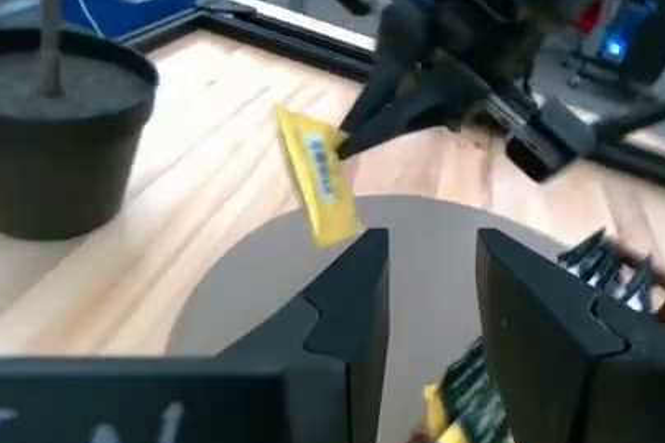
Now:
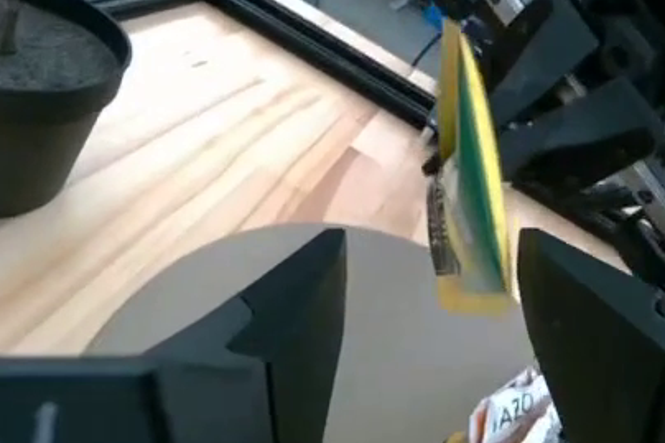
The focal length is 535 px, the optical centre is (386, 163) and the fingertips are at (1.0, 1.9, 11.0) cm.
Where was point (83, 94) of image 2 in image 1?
[126, 114]
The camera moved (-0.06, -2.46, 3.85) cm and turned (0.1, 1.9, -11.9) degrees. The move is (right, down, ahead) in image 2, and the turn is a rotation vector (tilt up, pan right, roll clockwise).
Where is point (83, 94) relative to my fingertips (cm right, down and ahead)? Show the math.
In image 1: (126, 114)
Lens distortion: small
With the camera's turn undone = (126, 114) rotated by (-0.1, -1.9, 11.9) degrees = (120, 59)
Disparity in x = 120 - 83 = 37 px
Pixels from centre = 120 - 386 = -266 px
Depth = (focal length * move right - pixels from centre * move ahead) / disparity = (535 * (-0.06) - (-266) * 3.85) / 37 = (-32.1 - (-1024.1)) / 37 = 992 / 37 = 26.8 cm
Right of the camera ~ -15.4 cm
Down from the camera ~ -3.4 cm
Offset = (right, down, depth) - fingertips = (-15.4, -3.4, 26.8) - (1.0, 1.9, 11.0) = (-16.4, -5.3, 15.8) cm
If I closed now, would that point be between the fingertips? no
